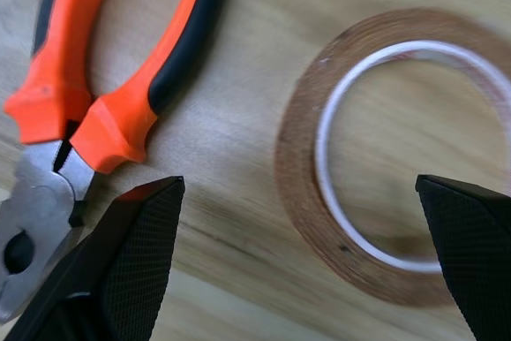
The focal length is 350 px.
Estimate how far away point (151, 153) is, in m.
0.12
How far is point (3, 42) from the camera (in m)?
0.12
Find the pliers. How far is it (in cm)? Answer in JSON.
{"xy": [77, 139], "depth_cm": 10.5}
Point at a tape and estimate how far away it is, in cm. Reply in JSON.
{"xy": [422, 34], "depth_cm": 13.3}
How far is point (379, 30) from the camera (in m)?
0.13
